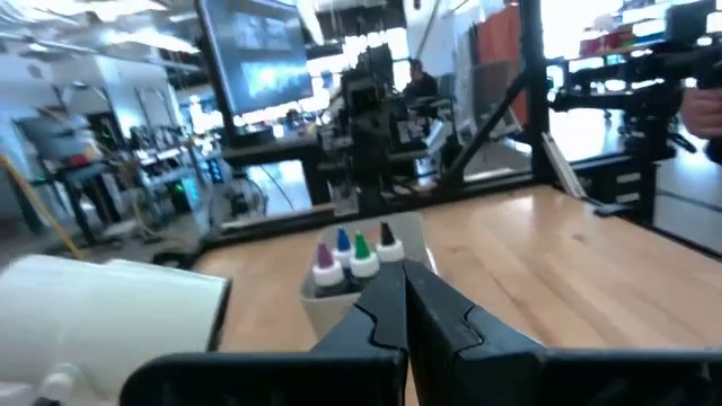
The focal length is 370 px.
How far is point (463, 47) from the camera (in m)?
3.927
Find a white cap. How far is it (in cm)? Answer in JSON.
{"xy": [364, 266], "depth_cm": 34.8}
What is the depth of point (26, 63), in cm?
395.6
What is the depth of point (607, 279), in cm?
41.8
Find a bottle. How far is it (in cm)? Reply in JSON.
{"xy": [332, 287], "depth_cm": 34.6}
